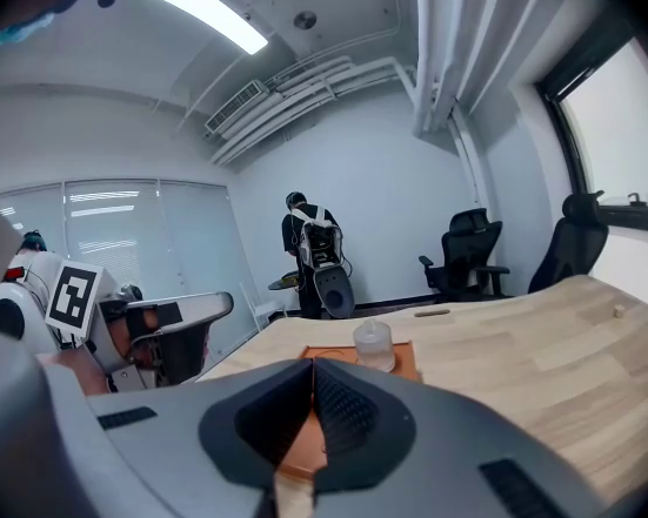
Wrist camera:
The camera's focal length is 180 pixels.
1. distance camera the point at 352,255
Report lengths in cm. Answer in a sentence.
The depth of the point at 352,255 is 219 cm.
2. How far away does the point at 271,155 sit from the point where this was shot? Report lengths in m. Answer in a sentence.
The distance between the lens and the point at 271,155 is 2.37 m.
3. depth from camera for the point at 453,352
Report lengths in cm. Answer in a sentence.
From where the picture was taken, the point at 453,352 is about 33 cm away.
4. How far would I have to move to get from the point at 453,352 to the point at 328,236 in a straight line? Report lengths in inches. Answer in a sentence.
The vector from the point at 453,352 to the point at 328,236 has a length of 49 in.
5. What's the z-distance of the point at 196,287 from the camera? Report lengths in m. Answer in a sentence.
The z-distance from the camera to the point at 196,287 is 1.79 m.
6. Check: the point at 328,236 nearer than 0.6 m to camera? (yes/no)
No
